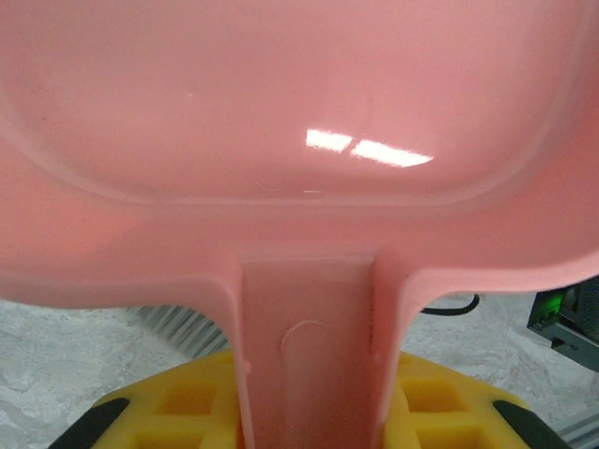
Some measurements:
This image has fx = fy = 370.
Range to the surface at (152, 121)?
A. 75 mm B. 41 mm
A. 75 mm
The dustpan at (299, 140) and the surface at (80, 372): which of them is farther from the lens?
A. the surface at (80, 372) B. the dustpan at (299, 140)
A. the surface at (80, 372)
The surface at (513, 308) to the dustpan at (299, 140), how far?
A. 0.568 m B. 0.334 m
A. 0.568 m
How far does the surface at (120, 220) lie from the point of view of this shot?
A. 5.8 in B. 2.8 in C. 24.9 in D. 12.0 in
B. 2.8 in
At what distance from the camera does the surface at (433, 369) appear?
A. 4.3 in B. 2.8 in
B. 2.8 in
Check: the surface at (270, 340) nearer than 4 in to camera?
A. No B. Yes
B. Yes
